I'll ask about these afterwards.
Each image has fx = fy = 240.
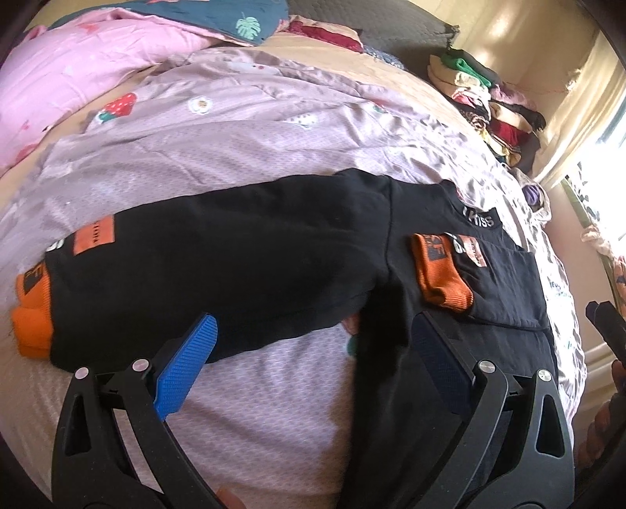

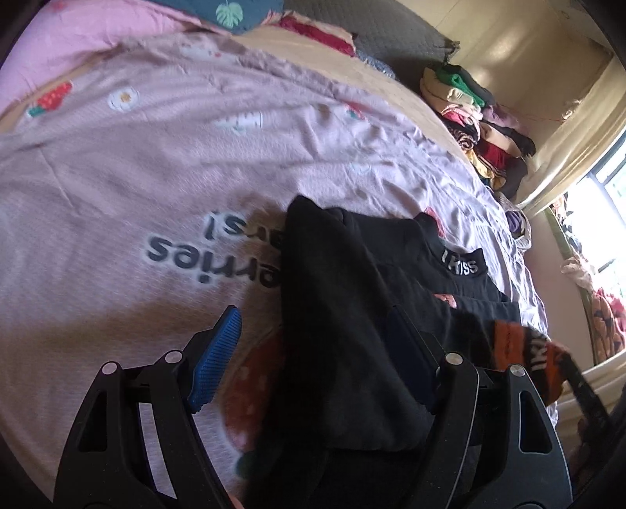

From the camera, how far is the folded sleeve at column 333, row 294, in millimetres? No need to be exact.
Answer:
Roughly 140 mm.
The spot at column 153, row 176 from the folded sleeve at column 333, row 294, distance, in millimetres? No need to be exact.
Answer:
Roughly 152 mm.
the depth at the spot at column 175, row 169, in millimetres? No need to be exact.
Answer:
Roughly 157 mm.
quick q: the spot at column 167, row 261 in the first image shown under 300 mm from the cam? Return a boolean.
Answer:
True
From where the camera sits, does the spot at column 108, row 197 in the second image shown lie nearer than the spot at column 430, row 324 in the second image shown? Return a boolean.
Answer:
True
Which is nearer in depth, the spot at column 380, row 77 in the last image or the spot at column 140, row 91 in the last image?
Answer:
The spot at column 140, row 91 in the last image.
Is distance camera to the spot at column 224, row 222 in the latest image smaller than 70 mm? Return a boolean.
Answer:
False
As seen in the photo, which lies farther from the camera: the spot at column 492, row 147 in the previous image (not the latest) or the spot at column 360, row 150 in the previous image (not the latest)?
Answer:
The spot at column 492, row 147 in the previous image (not the latest).
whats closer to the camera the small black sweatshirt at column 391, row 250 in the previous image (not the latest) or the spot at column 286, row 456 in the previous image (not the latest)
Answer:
The spot at column 286, row 456 in the previous image (not the latest).
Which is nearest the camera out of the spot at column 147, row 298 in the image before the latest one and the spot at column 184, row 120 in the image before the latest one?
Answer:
The spot at column 147, row 298 in the image before the latest one.
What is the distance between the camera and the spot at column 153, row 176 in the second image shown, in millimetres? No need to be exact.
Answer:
Roughly 144 mm.
